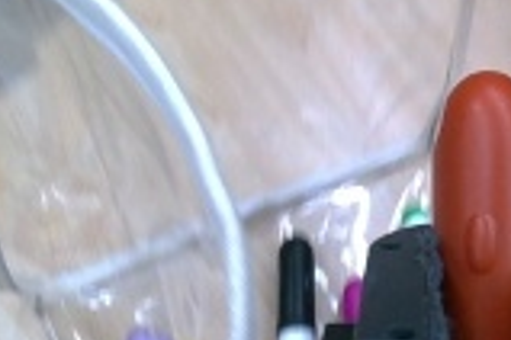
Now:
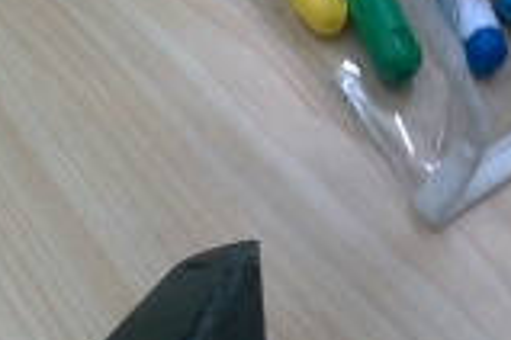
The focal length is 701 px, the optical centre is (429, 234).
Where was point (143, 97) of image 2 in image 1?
out of view
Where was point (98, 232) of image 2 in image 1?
out of view
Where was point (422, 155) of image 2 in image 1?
out of view
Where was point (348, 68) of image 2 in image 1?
out of view
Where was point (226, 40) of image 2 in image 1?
out of view
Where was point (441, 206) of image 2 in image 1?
out of view
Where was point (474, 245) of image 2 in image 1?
out of view
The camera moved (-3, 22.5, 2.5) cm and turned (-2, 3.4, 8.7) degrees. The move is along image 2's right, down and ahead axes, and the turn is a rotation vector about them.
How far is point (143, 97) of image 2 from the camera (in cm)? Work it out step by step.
In image 1: out of view, so can't triangulate
Depth by eye ≈ 19.8 cm
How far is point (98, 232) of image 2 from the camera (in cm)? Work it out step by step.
In image 1: out of view, so can't triangulate
Depth by eye ≈ 17.7 cm
